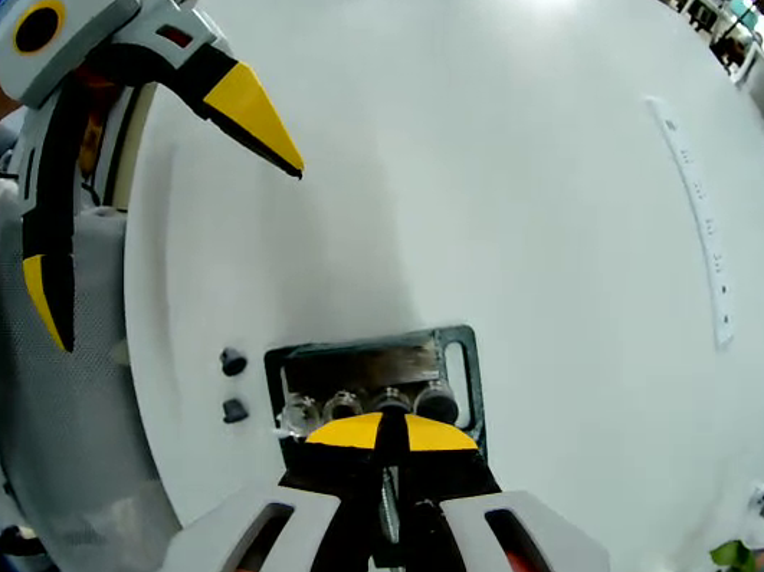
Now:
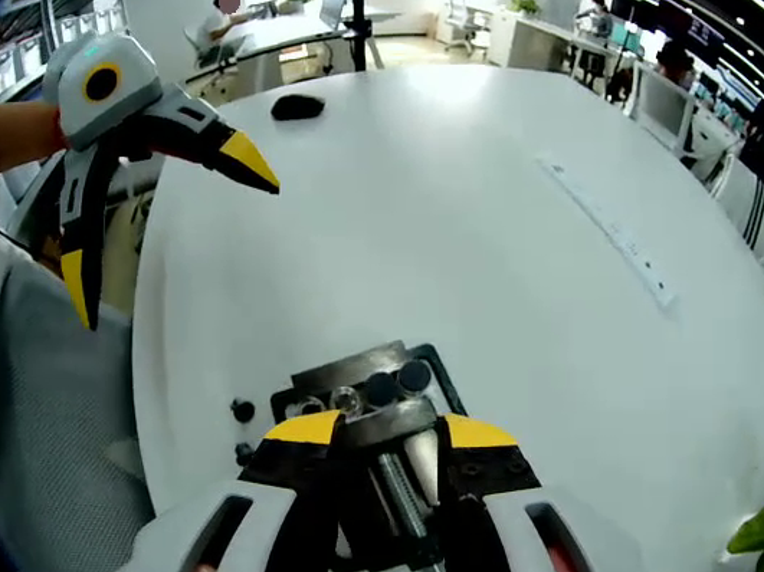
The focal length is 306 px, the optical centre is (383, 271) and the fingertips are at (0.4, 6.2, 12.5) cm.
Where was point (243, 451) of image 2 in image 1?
[233, 412]
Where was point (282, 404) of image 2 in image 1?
[276, 364]
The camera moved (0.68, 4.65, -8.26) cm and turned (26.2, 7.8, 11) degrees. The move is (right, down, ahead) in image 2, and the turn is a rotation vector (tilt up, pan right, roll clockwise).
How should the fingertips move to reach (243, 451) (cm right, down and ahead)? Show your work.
Match in image 1: (233, 412)
Lens distortion: significant, but it mostly cancels in the depth
Without the rotation = (233, 412) rotated by (-26.2, -7.8, -11) degrees = (149, 739)
Parallax in y = 739 - 451 = 288 px
Pixels from centre = 739 - 271 = 468 px
Depth = (focal length · move down - pixels from centre · move ahead) / parallax = (306 · 4.65 - 468 · (-8.26)) / 288 = (1422.9 - (-3865.68)) / 288 = 5288.58 / 288 = 18.4 cm
Right of the camera ≈ -10.6 cm
Down from the camera ≈ 13.7 cm
From the fingertips = (right, down, depth) - fingertips = (-10.6, 13.7, 18.4) - (0.4, 6.2, 12.5) = (-11.0, 7.5, 5.9) cm
Between the fingers? no
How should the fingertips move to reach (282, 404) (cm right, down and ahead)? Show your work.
Match in image 1: (276, 364)
Lens distortion: significant, but it mostly cancels in the depth
Without the rotation = (276, 364) rotated by (-26.2, -7.8, -11) degrees = (224, 609)
Parallax in y = 609 - 404 = 205 px
Pixels from centre = 609 - 271 = 338 px
Depth = (focal length · move down - pixels from centre · move ahead) / parallax = (306 · 4.65 - 338 · (-8.26)) / 205 = (1422.9 - (-2791.88)) / 205 = 4214.78 / 205 = 20.6 cm
Right of the camera ≈ -7.6 cm
Down from the camera ≈ 10.0 cm
From the fingertips = (right, down, depth) - fingertips = (-7.6, 10.0, 20.6) - (0.4, 6.2, 12.5) = (-8.0, 3.8, 8.1) cm
Between the fingers? no
